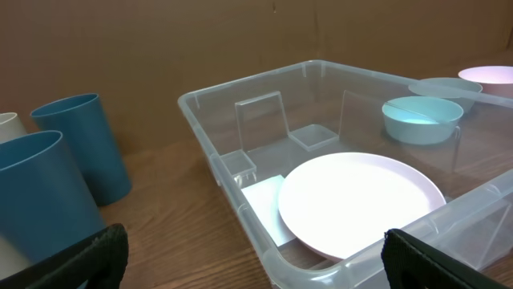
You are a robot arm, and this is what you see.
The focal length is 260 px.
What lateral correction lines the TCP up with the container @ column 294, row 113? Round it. right 7 cm
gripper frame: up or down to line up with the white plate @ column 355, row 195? down
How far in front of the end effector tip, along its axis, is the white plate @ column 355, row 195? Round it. 19 cm
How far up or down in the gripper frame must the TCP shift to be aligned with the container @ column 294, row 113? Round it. down 10 cm
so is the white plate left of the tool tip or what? no
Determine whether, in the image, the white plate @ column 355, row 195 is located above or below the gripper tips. above
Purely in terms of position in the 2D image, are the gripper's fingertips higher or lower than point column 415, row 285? higher
